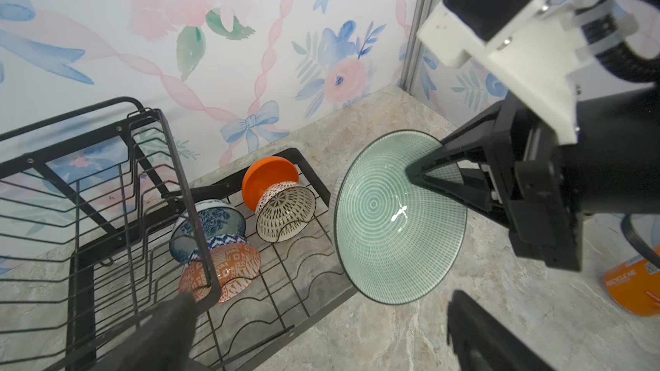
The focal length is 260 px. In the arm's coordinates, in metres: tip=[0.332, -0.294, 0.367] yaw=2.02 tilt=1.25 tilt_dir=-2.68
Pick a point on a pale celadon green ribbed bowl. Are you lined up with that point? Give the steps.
Pale celadon green ribbed bowl: pixel (394, 224)
Where the gripper would land if lowered straight down: below the image
Error right in the image ≈ 0.063 m
Error up in the image ≈ 0.089 m
Image right, in the arm's axes = (cos(yaw), sin(yaw)) = (cos(2.02), sin(2.02)) = (-0.434, 0.901)
Image up, in the arm's axes = (-sin(yaw), cos(yaw)) = (-0.901, -0.434)
Move = error right × image right + error up × image up = 0.063 × (-0.434, 0.901) + 0.089 × (-0.901, -0.434) = (-0.108, 0.018) m
Goal = tip + move = (0.332, -0.294) + (-0.108, 0.018) = (0.224, -0.276) m
Distance to move = √((-0.108)² + 0.018²) = 0.109 m
Lined up (within 0.02 m)? 0.109 ≥ 0.02, so no
